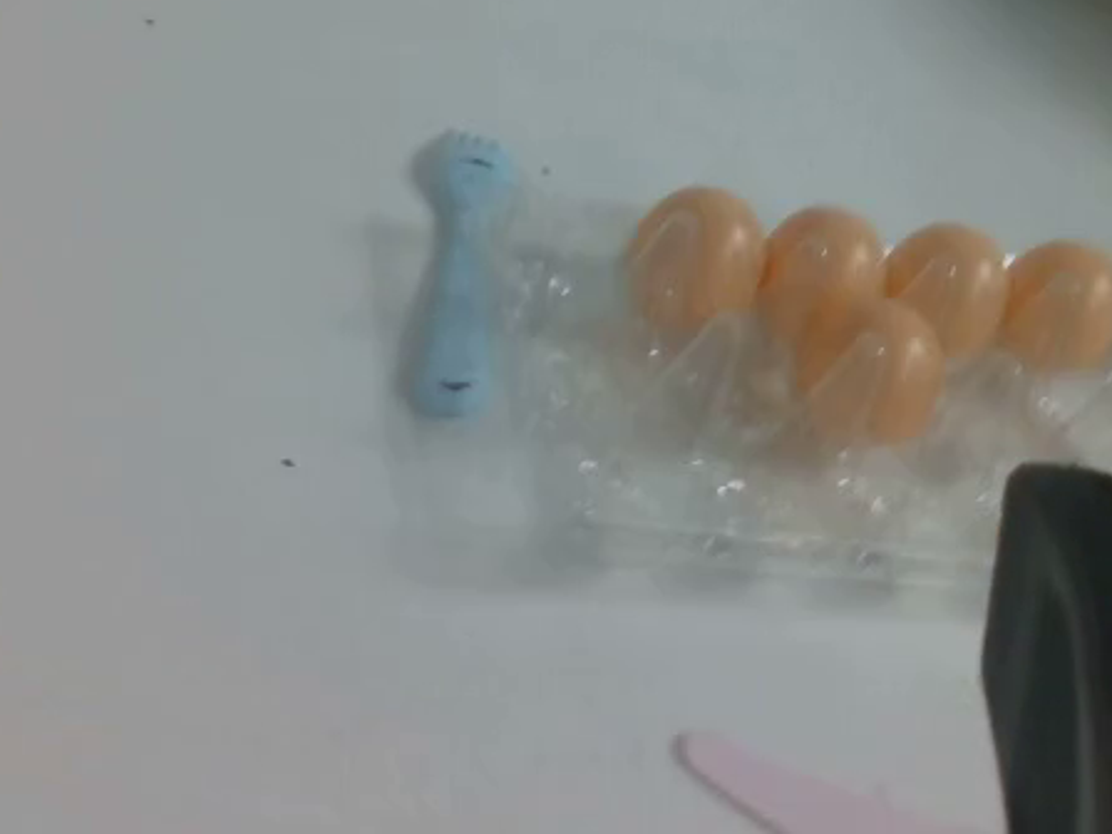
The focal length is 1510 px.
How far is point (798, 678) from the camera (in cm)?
41.4
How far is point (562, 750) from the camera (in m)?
0.372
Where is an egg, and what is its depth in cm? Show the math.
Pixel: (946, 269)
Edges: (911, 237), (998, 328)
Size in the image = √((998 - 911)² + (328 - 237)²) = 126 px
Real size ≈ 4.4 cm
Distance from the camera = focal length · real size / size in the image = 1510 · 4.4 / 126 = 52.7 cm
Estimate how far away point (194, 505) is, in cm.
39.8
